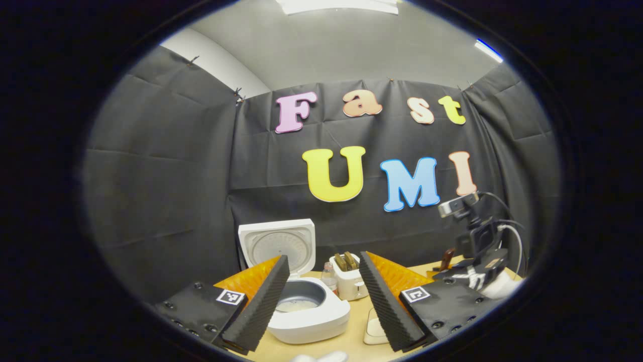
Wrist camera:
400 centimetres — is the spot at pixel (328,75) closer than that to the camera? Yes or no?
yes
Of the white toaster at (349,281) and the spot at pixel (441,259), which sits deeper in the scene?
The more distant is the spot at pixel (441,259).
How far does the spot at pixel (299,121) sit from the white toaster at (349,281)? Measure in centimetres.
They're about 103.5 centimetres apart.
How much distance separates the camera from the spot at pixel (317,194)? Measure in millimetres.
About 904 millimetres.
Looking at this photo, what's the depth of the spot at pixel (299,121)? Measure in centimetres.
97.3 centimetres.
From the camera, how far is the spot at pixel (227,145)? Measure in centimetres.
About 94.5 centimetres from the camera.
